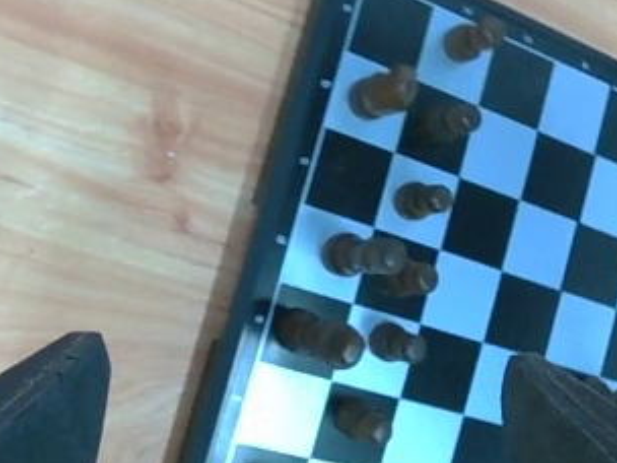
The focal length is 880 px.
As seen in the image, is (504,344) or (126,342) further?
(504,344)

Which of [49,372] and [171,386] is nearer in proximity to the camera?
[49,372]

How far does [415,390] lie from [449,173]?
0.091m

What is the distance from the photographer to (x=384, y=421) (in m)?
0.329

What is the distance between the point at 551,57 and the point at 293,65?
11.7cm

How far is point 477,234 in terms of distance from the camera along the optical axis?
14.58 inches

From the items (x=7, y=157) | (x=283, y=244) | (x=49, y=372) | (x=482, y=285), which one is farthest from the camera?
(x=482, y=285)

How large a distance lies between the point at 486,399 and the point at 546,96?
0.134 meters

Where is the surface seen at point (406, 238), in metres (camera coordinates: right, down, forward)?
(0.040, 0.003, 0.357)

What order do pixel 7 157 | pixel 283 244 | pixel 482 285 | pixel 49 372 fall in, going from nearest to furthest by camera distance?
pixel 49 372
pixel 7 157
pixel 283 244
pixel 482 285

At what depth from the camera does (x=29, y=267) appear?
12.59 inches

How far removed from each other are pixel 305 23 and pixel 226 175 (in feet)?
0.228

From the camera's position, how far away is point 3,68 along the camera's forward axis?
0.316 meters

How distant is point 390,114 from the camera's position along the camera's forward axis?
35.5cm

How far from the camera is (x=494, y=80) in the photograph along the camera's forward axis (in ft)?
1.224

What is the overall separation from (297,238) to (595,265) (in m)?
0.143

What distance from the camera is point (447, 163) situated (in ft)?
1.197

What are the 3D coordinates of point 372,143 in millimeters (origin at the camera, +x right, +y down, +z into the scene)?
(26, -35, 352)

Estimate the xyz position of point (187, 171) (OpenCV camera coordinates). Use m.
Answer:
(-0.047, -0.023, 0.341)

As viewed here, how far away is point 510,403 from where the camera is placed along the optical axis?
14.3cm

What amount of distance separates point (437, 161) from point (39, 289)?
6.51 inches

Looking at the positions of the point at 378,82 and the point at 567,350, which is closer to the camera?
the point at 378,82

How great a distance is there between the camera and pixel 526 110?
379mm
